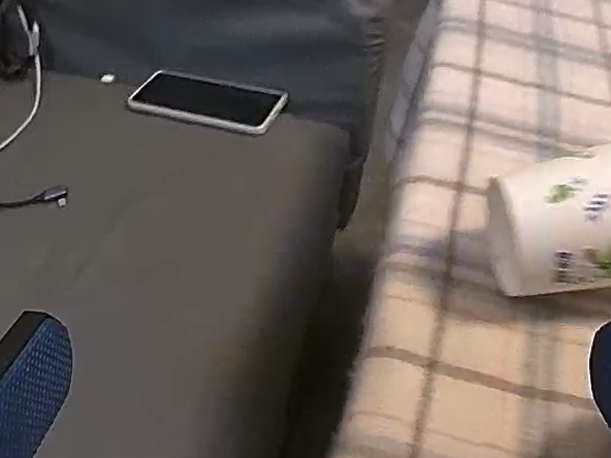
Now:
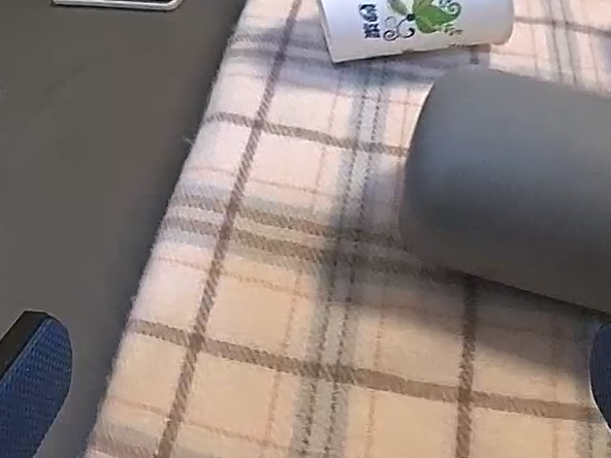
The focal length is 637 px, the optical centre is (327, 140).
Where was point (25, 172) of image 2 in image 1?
[97, 301]
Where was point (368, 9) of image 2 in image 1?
[564, 257]
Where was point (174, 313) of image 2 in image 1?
out of view
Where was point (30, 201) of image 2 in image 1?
[103, 335]
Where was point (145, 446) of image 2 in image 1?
out of view
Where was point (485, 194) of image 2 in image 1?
out of view
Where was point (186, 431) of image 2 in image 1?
out of view
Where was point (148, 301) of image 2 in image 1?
out of view
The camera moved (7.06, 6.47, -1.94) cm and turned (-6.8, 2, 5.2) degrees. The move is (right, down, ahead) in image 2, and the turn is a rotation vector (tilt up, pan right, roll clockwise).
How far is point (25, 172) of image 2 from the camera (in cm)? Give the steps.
Match in image 1: (97, 301)
Lens distortion: too large to triangulate
Estimated depth ≈ 52.3 cm
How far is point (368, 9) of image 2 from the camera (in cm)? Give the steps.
Match in image 1: (564, 257)
Lens distortion: too large to triangulate
Estimated depth ≈ 26.2 cm
